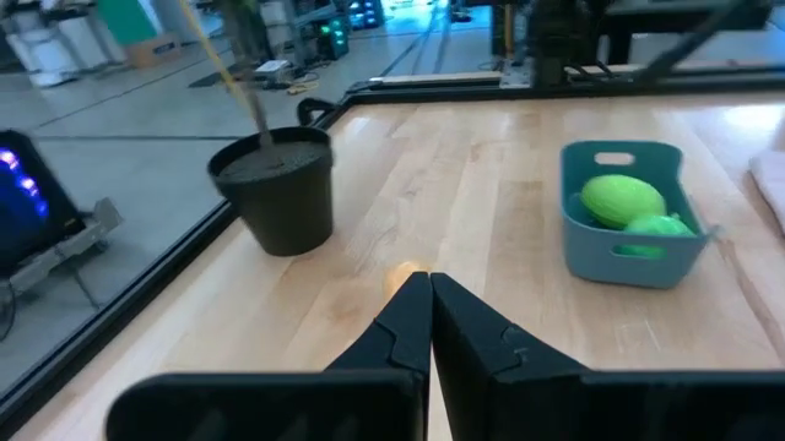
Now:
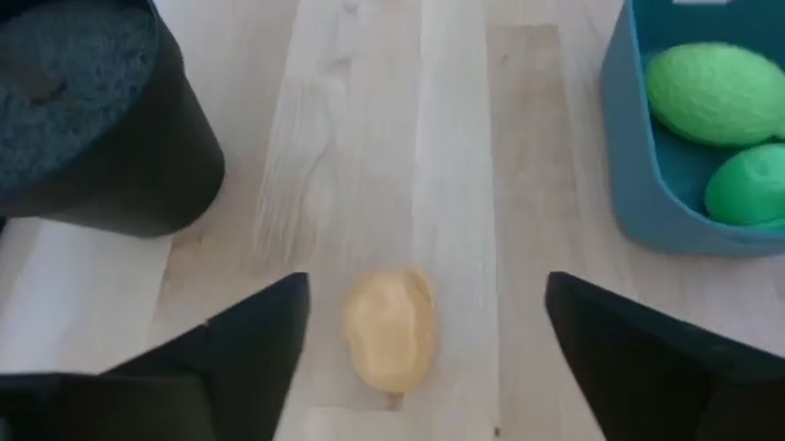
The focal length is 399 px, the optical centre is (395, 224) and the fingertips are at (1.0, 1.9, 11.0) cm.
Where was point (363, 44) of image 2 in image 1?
[425, 185]
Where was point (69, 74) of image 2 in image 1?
[285, 161]
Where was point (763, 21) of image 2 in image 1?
[649, 171]
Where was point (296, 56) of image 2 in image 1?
[386, 189]
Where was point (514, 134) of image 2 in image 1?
[507, 226]
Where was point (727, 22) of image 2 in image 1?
[628, 170]
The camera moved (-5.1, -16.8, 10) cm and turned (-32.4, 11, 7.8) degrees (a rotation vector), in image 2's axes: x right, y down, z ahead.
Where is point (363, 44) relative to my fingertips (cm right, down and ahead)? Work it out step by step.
In image 1: (425, 185)
Lens distortion: small
With the camera's turn undone = (425, 185) rotated by (32.4, -11, -7.8) degrees = (318, -88)
Shift in y = -88 − 44 = -132 px
Pixels from centre = -88 − 224 = -312 px
Depth = (focal length × move down − pixels from centre × move ahead) ÷ shift = (399 × (-16.8) − (-312) × 10) ÷ (-132) = (-6703.2 − (-3120)) ÷ (-132) = -3583.2 ÷ (-132) = 27.1 cm
Right of the camera = (x − centre x) × depth ÷ focal length = (363 − 395) × 27.1 ÷ 399 = -2.2 cm
Down from the camera = (y − centre y) × depth ÷ focal length = (44 − 224) × 27.1 ÷ 399 = -12.2 cm
From the fingertips = (right, down, depth) − fingertips = (-2.2, -12.2, 27.1) − (1.0, 1.9, 11.0) = (-3.2, -14.1, 16.1) cm
If I closed now, would that point be between the fingertips? no
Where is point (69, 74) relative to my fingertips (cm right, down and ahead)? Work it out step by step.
In image 1: (285, 161)
Lens distortion: small
With the camera's turn undone = (285, 161) rotated by (32.4, -11, -7.8) degrees = (112, -117)
Shift in y = -117 − 74 = -191 px
Pixels from centre = -117 − 224 = -341 px
Depth = (focal length × move down − pixels from centre × move ahead) ÷ shift = (399 × (-16.8) − (-341) × 10) ÷ (-191) = (-6703.2 − (-3410)) ÷ (-191) = -3293.2 ÷ (-191) = 17.2 cm
Right of the camera ≈ -14.3 cm
Down from the camera ≈ -6.6 cm
From the fingertips = (right, down, depth) − fingertips = (-14.3, -6.6, 17.2) − (1.0, 1.9, 11.0) = (-15.3, -8.5, 6.2) cm
If I closed now, would that point be between the fingertips? no
